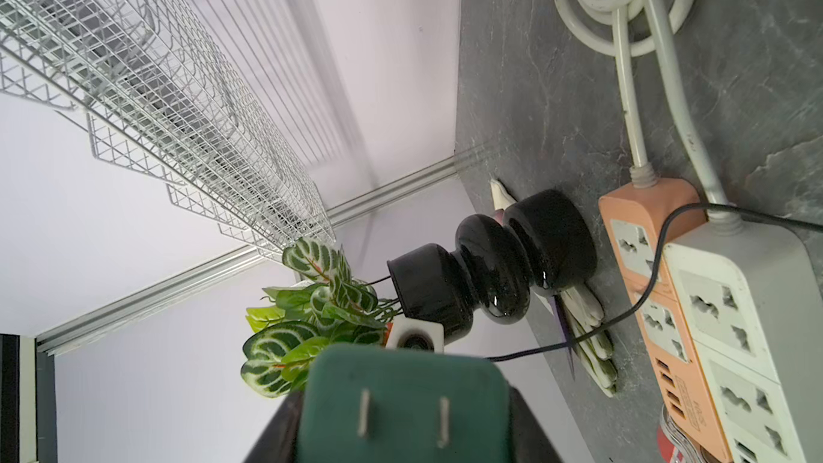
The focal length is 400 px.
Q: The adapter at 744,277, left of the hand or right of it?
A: right
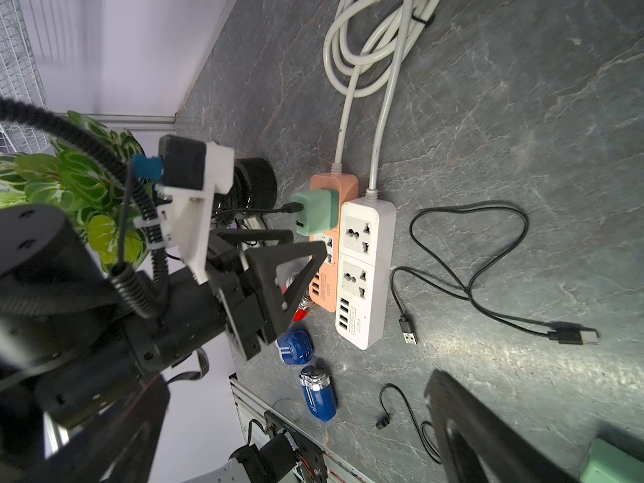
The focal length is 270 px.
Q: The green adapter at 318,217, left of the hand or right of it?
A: right
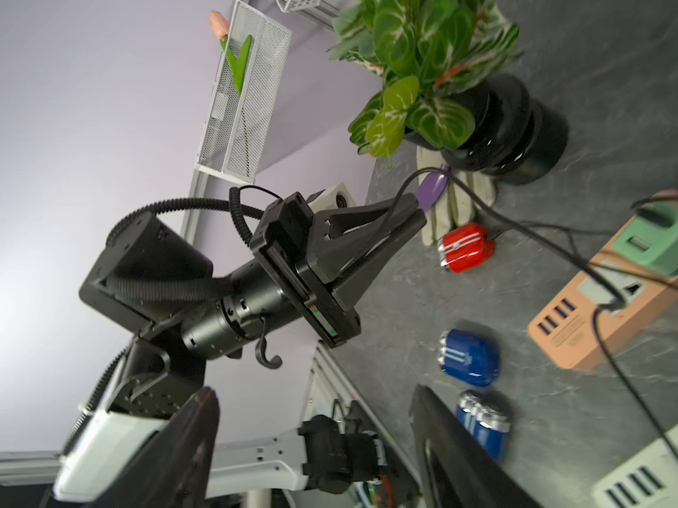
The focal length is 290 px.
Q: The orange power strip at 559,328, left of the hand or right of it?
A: right
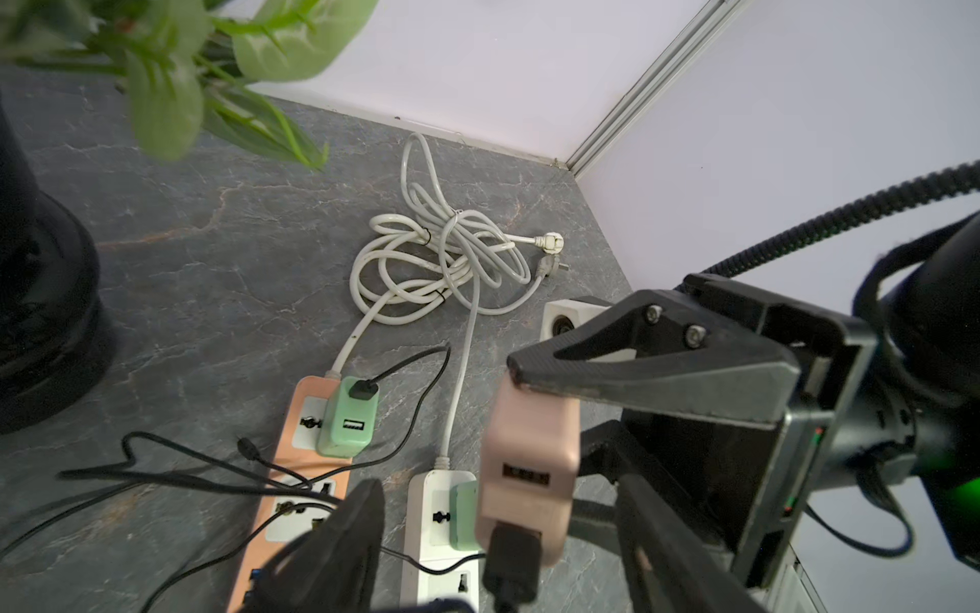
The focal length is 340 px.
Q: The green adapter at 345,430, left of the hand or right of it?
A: left
